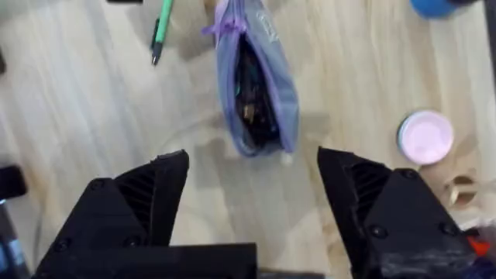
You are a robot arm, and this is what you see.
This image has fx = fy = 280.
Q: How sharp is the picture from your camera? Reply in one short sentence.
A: The picture is somewhat blurry and low in detail.
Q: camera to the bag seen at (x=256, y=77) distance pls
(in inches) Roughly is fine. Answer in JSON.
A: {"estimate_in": 15}
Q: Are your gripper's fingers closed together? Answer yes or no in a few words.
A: No, they're apart.
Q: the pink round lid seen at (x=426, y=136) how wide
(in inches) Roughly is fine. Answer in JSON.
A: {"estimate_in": 3}
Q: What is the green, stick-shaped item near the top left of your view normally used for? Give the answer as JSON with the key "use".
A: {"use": "writing"}
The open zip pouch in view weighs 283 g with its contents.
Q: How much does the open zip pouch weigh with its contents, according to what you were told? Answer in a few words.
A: 283 g
